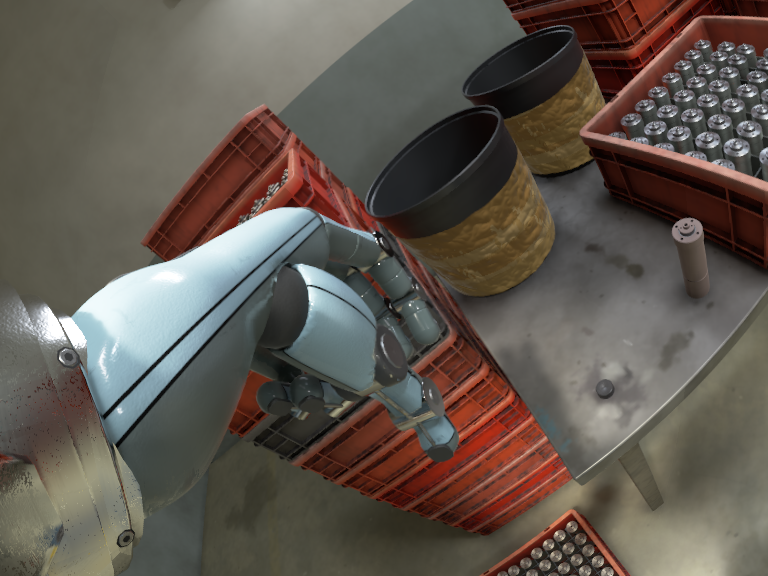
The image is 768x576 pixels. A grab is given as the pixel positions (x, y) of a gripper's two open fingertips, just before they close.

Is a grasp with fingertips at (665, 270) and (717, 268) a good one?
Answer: No

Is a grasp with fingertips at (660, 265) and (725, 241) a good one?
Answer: Yes

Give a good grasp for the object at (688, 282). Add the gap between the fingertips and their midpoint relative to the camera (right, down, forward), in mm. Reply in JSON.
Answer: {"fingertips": [[666, 251], [714, 241]], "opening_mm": 54, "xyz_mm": [300, -40, 299]}

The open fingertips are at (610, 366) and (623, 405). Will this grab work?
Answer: No

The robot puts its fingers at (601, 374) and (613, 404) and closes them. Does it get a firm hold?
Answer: Yes

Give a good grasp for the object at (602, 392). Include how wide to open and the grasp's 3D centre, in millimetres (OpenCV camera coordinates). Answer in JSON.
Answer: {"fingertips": [[590, 399], [621, 380]], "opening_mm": 39, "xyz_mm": [230, 106, 351]}

